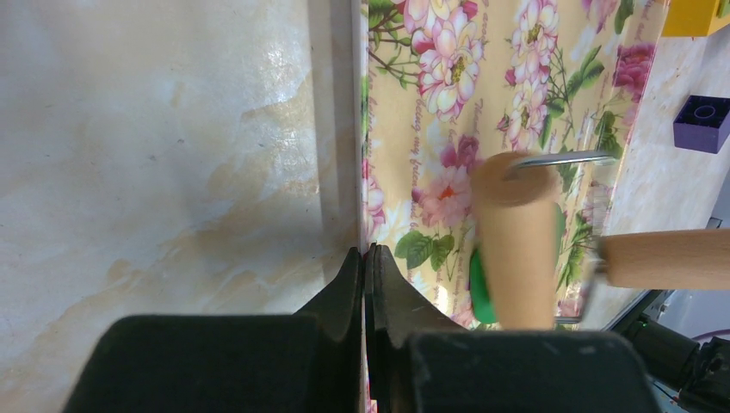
Left or right: which direction should I push the wooden roller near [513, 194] to widen its gap from the photo's centre line?
(1) left (2) right
Answer: 2
In top-left-origin pixel coordinates, is the y of the purple block near [703, 120] minus the y of the wooden roller negative or positive?
(1) negative (2) positive
Answer: 1
To keep clear of the wooden roller, should the operator jog the gripper to the right or left, as seen in the camera image?
(1) right (2) left
Answer: 2
If every pixel's y were replaced by height minus y, which side would the purple block near [703, 120] land on, left or right?
(1) left (2) right
Answer: 2
Starting a slow upward pan at the bottom of the picture, which would a viewer see before the other: the purple block near [703, 120] or the wooden roller?
(1) the wooden roller (2) the purple block
Answer: 1
Would the wooden roller need a longer hook than the purple block near [703, 120] to pull it in to the camera?
(1) no (2) yes
Answer: 1
